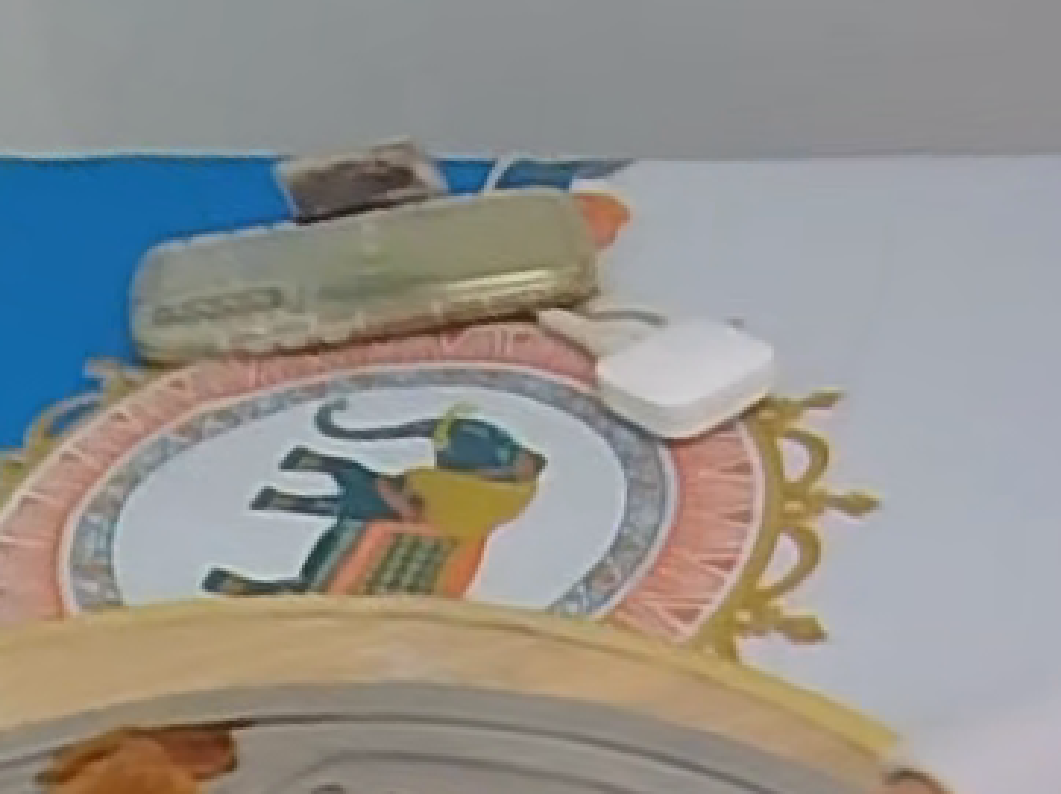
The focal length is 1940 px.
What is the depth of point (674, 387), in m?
0.623
